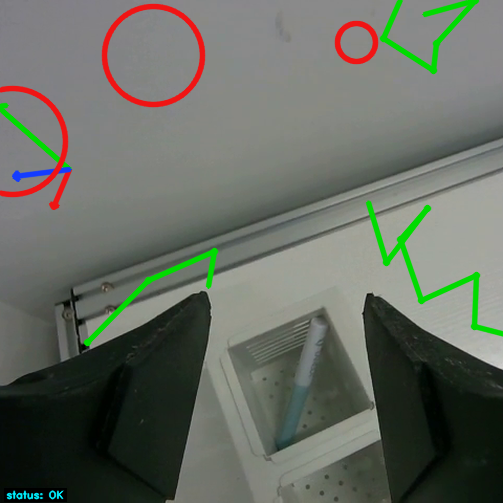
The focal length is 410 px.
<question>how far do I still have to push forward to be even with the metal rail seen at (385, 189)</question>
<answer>Around 30.1 cm forward.</answer>
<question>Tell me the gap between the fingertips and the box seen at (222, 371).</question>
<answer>Distance is 14.8 cm.</answer>
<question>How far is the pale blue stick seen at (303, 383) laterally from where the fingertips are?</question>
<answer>For the pale blue stick seen at (303, 383): 0.6 cm to the right.</answer>
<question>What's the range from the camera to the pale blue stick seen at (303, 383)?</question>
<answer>31.3 cm or so.</answer>
